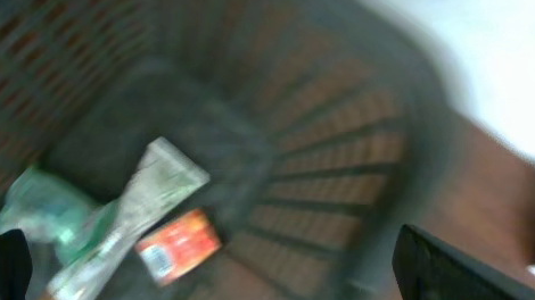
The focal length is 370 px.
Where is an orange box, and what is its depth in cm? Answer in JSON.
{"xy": [174, 249], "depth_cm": 40.5}
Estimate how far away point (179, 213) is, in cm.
43.2
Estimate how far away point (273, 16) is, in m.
0.291
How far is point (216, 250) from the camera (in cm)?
42.1
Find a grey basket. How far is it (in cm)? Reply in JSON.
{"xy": [124, 28], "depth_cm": 38.7}
